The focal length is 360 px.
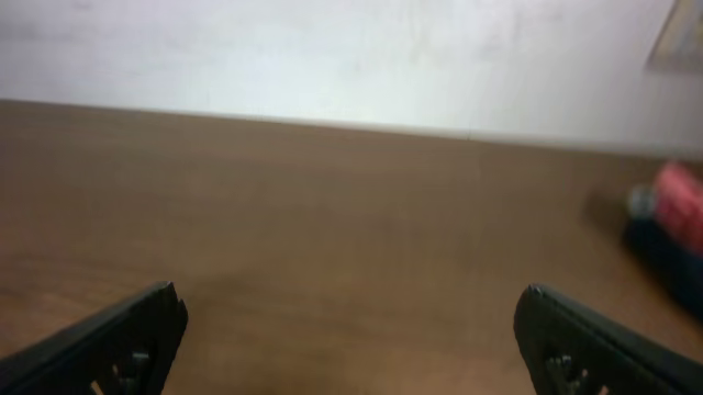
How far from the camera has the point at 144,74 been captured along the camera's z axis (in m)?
0.63

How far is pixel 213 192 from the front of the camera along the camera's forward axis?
16.79 inches

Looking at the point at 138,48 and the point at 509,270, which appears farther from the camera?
the point at 138,48

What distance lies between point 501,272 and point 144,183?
41.9cm

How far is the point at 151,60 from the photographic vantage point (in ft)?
2.01

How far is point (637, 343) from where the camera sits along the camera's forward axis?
0.212 feet

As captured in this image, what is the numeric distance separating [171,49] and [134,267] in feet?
1.40

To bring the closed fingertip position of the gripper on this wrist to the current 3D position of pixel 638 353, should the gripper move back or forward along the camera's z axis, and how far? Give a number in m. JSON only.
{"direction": "back", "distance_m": 0.033}

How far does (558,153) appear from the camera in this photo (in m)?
0.52

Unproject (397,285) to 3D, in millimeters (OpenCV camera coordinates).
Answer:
(43, 79, 312)

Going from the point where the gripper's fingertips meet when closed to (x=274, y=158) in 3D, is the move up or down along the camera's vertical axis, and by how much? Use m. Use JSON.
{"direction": "up", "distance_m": 0.087}

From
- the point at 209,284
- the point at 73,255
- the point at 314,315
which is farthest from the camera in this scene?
the point at 73,255

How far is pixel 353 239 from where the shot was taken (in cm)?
36.0

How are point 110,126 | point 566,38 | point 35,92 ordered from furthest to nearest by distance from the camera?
1. point 35,92
2. point 110,126
3. point 566,38

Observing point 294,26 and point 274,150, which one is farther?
point 294,26

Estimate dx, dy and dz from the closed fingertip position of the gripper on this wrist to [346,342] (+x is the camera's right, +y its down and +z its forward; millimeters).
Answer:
(-1, 75, 172)

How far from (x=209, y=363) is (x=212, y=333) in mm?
26

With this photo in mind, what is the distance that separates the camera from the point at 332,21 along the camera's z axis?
53.8 centimetres

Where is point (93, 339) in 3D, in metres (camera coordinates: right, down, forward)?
(-0.047, 0.027, 0.066)

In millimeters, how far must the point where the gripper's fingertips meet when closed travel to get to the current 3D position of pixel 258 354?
194

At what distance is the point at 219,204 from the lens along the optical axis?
1.338 ft

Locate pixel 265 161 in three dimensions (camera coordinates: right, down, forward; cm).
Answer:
(-11.3, -4.7, 48.7)

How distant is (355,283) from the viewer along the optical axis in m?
0.31

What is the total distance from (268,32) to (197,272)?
404 mm

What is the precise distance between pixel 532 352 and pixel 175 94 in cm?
69.9

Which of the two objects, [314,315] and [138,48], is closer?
[314,315]

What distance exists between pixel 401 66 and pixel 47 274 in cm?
51.1
